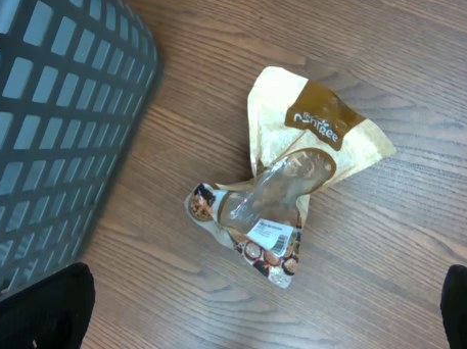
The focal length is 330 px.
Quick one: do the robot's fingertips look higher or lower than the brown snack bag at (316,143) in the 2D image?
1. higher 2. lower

2. lower

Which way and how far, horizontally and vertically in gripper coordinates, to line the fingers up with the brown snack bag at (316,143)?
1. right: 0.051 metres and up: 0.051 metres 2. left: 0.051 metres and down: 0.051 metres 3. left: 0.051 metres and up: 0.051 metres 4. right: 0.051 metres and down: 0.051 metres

4. right: 0.051 metres and down: 0.051 metres

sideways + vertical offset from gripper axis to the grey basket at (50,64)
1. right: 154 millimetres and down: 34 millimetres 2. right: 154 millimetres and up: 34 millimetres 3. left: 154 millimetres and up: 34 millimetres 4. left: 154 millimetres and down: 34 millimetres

3. left: 154 millimetres and up: 34 millimetres

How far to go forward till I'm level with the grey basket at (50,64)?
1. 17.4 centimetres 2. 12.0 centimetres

1. 17.4 centimetres

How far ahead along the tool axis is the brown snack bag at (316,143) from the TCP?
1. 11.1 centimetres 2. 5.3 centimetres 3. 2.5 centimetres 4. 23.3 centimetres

4. 23.3 centimetres

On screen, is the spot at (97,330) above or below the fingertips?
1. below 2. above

1. below

